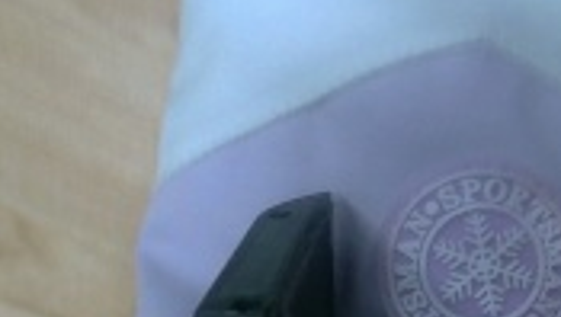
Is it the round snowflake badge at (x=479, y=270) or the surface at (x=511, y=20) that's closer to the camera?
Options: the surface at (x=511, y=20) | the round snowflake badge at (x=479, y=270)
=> the round snowflake badge at (x=479, y=270)
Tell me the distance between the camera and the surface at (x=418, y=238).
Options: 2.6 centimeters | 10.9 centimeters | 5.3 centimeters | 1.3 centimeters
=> 10.9 centimeters
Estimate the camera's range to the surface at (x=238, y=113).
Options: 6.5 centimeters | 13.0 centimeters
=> 13.0 centimeters
